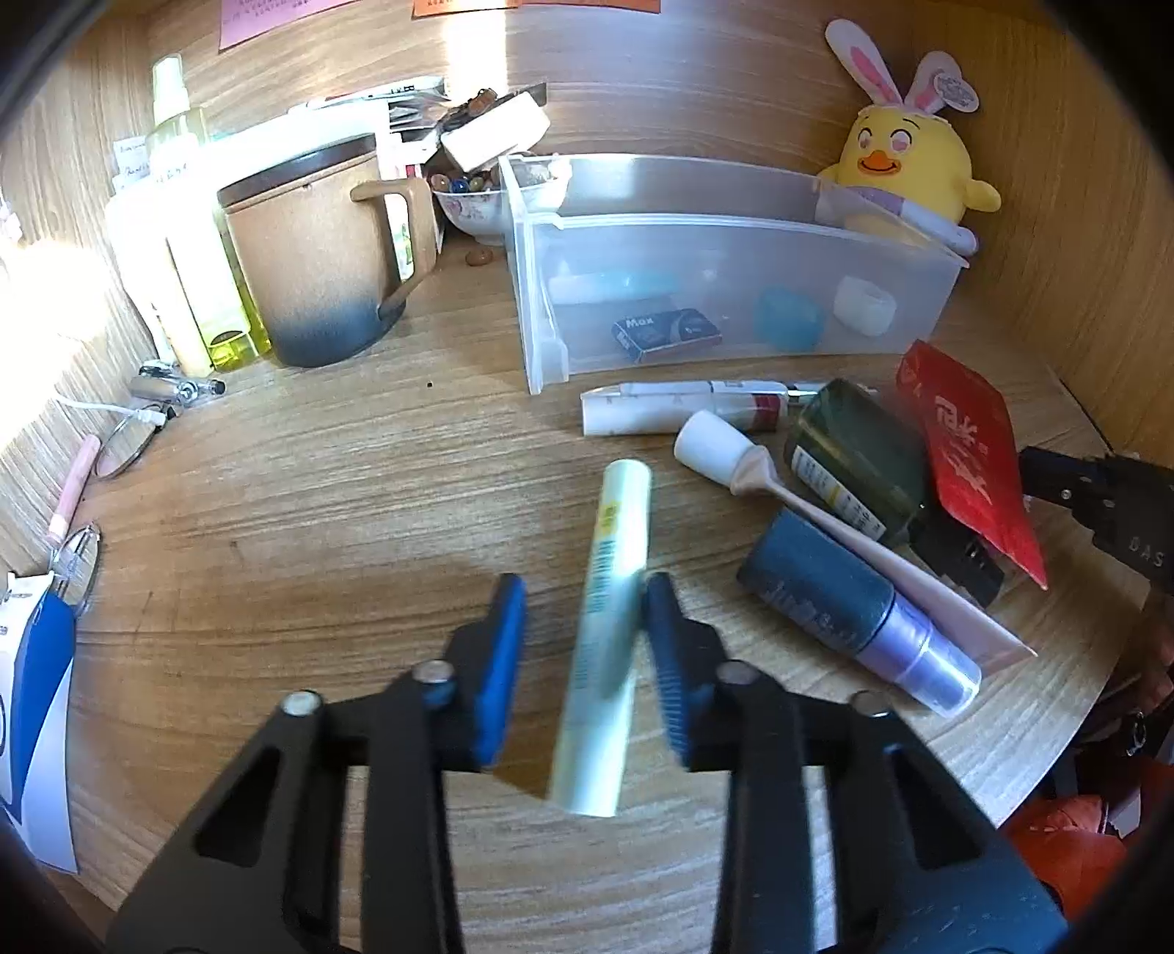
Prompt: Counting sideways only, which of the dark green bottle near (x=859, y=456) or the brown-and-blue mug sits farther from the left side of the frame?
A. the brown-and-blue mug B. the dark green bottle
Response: B. the dark green bottle

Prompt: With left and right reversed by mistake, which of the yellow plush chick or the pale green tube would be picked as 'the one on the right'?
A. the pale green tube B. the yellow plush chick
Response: A. the pale green tube

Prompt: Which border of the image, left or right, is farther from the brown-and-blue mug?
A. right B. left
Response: A. right

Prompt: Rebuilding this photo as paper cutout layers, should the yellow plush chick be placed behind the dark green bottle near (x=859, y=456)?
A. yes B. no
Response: A. yes

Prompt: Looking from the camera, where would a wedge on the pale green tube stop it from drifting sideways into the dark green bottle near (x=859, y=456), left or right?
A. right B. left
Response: A. right

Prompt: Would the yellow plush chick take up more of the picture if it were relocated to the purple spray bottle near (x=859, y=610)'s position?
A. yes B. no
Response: A. yes

